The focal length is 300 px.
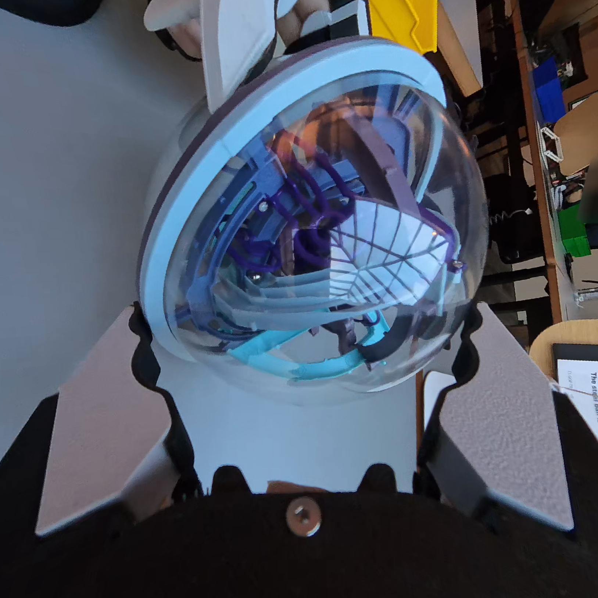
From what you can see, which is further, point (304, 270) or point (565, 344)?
point (565, 344)

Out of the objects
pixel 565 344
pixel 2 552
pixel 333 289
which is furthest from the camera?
pixel 565 344

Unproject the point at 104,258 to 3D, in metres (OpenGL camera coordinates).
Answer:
(-0.111, 0.023, -0.175)

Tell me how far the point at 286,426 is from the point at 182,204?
201mm

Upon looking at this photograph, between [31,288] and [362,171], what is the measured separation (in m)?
0.167

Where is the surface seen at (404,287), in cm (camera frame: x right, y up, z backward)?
(3.5, 0.3, -9.7)

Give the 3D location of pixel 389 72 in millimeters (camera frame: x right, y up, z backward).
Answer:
(29, 71, -96)

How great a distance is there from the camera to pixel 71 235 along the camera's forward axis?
0.549ft

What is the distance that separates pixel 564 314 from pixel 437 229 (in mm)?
1698

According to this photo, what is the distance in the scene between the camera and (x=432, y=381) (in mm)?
405

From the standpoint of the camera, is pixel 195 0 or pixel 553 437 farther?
pixel 195 0

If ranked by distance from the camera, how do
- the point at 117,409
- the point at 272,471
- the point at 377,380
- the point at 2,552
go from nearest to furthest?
the point at 2,552 → the point at 117,409 → the point at 377,380 → the point at 272,471

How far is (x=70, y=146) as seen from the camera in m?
0.174

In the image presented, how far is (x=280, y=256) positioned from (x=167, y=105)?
18.9 centimetres

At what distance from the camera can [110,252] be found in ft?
0.582

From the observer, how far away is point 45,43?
0.174 metres

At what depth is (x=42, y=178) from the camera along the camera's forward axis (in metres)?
0.163

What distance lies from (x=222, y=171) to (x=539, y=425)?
105 millimetres

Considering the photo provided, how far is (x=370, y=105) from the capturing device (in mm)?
94

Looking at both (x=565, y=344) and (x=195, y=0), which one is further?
(x=565, y=344)

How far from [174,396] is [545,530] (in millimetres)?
185

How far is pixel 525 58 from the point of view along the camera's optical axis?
63.97 inches

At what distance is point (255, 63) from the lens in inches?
3.49
